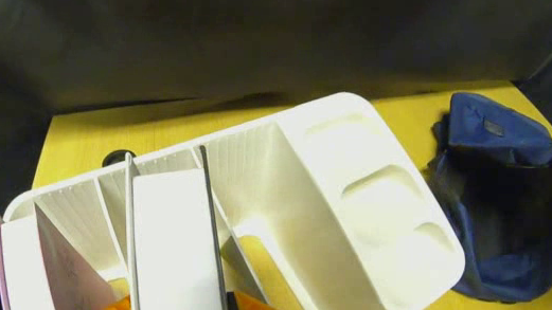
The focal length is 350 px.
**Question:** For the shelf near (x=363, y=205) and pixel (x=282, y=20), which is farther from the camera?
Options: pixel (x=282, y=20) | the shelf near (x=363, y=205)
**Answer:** pixel (x=282, y=20)

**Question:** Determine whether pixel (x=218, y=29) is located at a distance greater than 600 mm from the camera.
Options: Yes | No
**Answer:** No

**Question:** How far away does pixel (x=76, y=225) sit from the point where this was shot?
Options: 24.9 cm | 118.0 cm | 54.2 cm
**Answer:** 24.9 cm

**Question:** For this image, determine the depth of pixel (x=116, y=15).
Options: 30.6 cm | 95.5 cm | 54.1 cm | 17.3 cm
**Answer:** 30.6 cm

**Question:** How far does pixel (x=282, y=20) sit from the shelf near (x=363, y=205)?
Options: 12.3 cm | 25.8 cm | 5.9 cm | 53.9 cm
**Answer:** 25.8 cm

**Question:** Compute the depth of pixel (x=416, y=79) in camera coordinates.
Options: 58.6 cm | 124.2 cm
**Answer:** 58.6 cm

